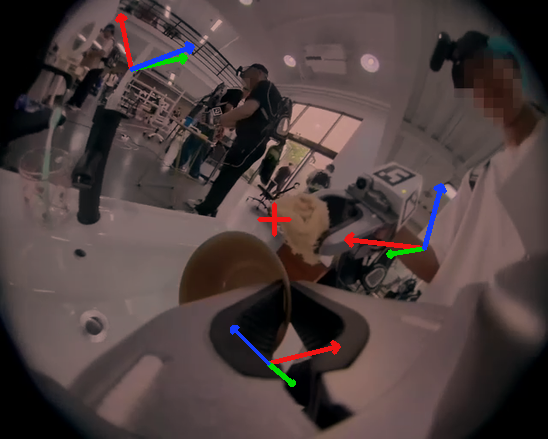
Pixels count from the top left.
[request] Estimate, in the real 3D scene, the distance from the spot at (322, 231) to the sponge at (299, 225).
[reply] 2.7 cm
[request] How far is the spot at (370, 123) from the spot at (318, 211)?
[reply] 514.0 cm
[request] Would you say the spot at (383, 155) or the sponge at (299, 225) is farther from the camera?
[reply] the spot at (383, 155)
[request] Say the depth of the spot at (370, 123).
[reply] 312.4 cm
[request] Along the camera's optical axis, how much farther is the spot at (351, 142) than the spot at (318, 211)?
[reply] 322.9 cm
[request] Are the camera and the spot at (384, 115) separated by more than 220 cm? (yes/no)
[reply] yes
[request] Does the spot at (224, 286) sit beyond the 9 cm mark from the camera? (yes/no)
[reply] yes
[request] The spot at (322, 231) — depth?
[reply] 13.0 cm
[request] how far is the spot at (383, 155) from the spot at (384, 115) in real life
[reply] 282.9 cm
